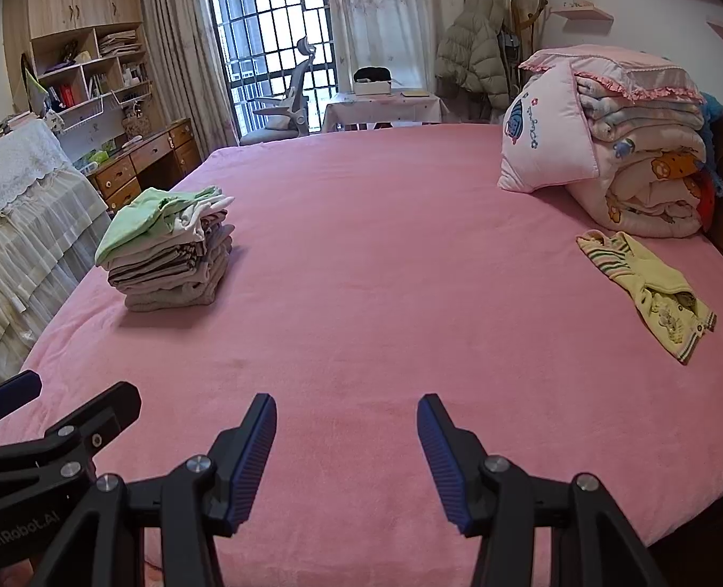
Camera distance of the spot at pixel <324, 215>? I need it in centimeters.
That's 82.8 centimeters.
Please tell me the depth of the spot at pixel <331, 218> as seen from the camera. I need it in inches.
About 32.1 inches.
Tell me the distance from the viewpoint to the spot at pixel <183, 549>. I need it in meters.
It's roughly 0.045 meters from the lens.
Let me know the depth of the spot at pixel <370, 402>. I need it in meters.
That's 0.425 meters.
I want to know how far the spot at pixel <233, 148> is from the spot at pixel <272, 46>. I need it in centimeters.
I get 126.8 centimeters.
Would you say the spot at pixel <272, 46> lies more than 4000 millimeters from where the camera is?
No
